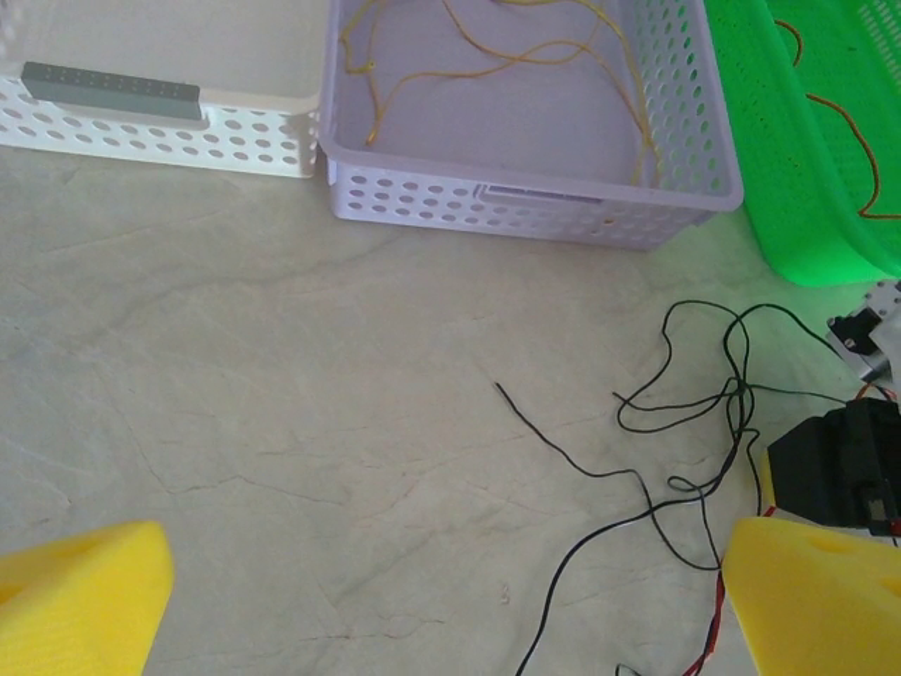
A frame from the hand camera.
1. Someone wants to drag the white basket seen at <251, 55> to the green basket seen at <805, 165>. Do they drag it right or left in the picture?
Right.
2. What's the vertical direction in the image for the gripper to approach the green basket seen at <805, 165>?
Up.
3. Does a 80 centimetres forward stroke of the gripper leave the fingertips short of the white basket seen at <251, 55>? True or false?
False.
